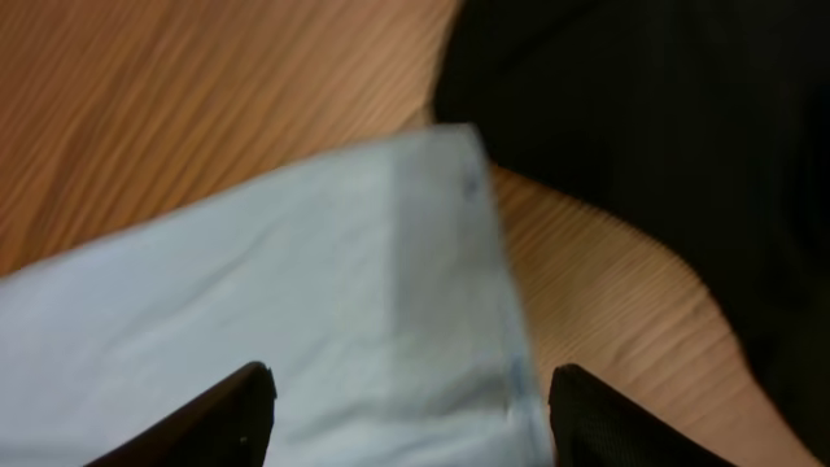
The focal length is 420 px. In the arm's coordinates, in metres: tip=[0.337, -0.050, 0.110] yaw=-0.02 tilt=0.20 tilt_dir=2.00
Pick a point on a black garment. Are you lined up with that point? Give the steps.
Black garment: at (643, 101)
Going straight down, the gripper lands at: (433, 242)
Offset right in the image ≈ 0.089 m
Offset up in the image ≈ 0.068 m
Image right, in the arm's axes = (cos(yaw), sin(yaw)) = (cos(-0.02), sin(-0.02)) = (1.000, -0.020)
Image up, in the arm's axes = (-sin(yaw), cos(yaw)) = (0.020, 1.000)
Move = offset right * image right + offset up * image up = 0.089 * (1.000, -0.020) + 0.068 * (0.020, 1.000) = (0.090, 0.066) m
New position = tip + move = (0.337, -0.050) + (0.090, 0.066) = (0.427, 0.016) m
Distance to move = sqrt(0.090^2 + 0.066^2) = 0.112 m
Lined up (within 0.02 m)? 0.112 >= 0.02, so no
